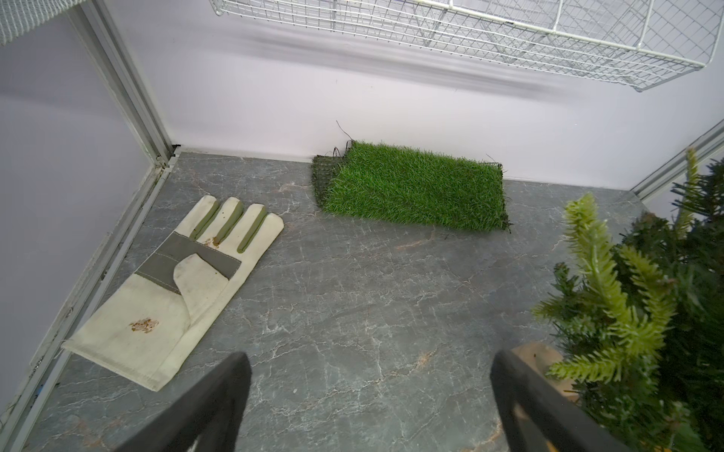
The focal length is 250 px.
<question>Moving the turf only sideways to close the gap with the glove, does it go right or left?</question>
<answer>left</answer>
<question>A person stands opposite the camera, facing it. Is 'reach left from the glove' the right advice for getting the turf?</question>
<answer>yes</answer>
<question>Ranked by vertical place in the image, with rank 1 nearest the top edge, which of the glove or the turf has the higher-numbered rank?</question>
<answer>the glove</answer>
